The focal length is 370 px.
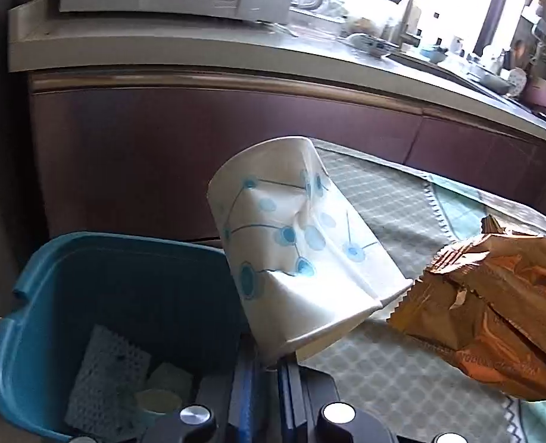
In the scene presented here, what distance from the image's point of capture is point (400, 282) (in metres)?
0.14

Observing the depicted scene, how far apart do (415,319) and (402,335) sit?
8.8 cm

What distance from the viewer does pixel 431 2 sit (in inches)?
44.94

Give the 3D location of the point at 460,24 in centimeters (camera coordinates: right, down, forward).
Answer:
(91.9, -98.6, 144.5)

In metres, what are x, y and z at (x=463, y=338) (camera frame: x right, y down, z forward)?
(0.080, 0.047, 0.132)

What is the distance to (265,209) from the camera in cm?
12.4

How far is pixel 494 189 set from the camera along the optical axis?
3.433 ft

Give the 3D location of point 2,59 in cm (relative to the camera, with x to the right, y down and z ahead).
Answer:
(-33.4, -21.3, 33.4)

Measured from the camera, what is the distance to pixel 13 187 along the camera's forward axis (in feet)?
1.41

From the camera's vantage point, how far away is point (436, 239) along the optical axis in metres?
0.33

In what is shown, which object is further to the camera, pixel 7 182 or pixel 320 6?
pixel 320 6

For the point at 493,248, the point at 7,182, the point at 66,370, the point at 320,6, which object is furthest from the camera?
the point at 320,6

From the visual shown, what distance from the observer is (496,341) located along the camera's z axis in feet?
0.40

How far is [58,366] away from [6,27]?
0.41 m

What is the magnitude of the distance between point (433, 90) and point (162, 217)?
0.58 m

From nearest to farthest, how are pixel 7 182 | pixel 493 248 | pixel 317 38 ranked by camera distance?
pixel 493 248, pixel 7 182, pixel 317 38

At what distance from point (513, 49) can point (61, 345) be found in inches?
82.10

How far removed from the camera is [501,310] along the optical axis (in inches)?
5.09

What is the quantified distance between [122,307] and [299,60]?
0.43 m

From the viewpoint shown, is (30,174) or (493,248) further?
(30,174)

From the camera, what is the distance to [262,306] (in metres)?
0.11

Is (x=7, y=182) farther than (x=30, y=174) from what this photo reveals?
No

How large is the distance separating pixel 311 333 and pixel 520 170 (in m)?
1.29
